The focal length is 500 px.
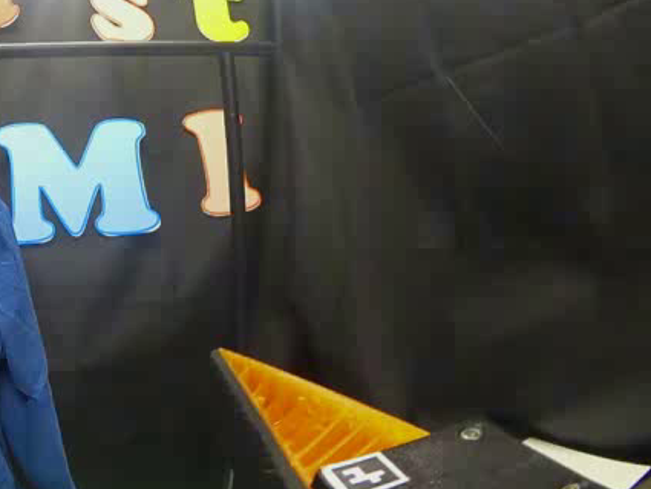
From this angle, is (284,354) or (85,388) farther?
(284,354)

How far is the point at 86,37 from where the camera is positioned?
1.031 metres

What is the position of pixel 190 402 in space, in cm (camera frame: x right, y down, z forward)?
(-28.6, 44.7, 113.8)

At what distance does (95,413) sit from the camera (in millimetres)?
969

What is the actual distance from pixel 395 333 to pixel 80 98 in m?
0.919

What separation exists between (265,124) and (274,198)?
22.4 cm

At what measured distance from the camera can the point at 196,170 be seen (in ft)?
3.723

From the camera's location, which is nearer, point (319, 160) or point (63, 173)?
point (63, 173)

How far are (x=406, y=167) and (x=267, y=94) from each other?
0.540 metres

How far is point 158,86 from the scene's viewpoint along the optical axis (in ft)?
3.626

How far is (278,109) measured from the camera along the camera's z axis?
50.05 inches

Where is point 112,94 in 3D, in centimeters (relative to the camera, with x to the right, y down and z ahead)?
(-49.6, -40.6, 103.4)

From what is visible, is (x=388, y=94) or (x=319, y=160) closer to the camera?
(x=388, y=94)

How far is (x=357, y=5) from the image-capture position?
0.986m

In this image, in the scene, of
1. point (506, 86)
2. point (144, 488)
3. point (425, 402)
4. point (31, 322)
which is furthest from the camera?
point (144, 488)

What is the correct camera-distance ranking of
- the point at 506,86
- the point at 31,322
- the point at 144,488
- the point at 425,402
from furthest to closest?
the point at 144,488, the point at 425,402, the point at 506,86, the point at 31,322

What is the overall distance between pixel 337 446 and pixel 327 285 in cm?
102.8

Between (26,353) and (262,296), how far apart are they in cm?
78.6

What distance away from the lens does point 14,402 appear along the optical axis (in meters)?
0.513

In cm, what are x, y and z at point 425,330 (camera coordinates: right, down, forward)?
(19.9, 18.3, 90.7)

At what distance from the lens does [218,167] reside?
1170mm

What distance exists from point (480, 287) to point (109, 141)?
0.862 m

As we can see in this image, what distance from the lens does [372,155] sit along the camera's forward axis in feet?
3.380
